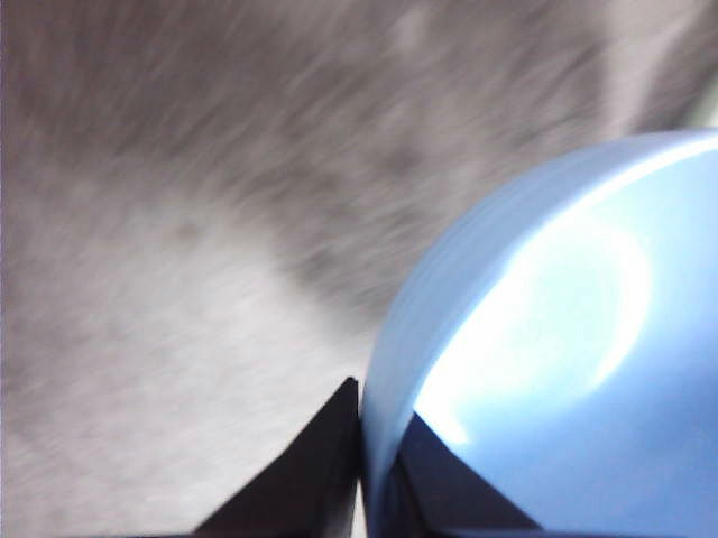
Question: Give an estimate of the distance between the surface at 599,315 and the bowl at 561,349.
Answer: The distance is about 1.6 cm.

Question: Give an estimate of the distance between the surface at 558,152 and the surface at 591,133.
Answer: The distance is about 1.6 cm.

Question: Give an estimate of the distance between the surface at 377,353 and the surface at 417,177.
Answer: The distance is about 7.9 cm.

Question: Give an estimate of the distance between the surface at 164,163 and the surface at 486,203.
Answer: The distance is about 8.5 cm.

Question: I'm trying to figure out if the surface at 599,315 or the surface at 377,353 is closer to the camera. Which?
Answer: That would be the surface at 377,353.

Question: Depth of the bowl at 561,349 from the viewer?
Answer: Somewhere near 16.6 cm.

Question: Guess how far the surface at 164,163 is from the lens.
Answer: I'd estimate 13.5 cm.

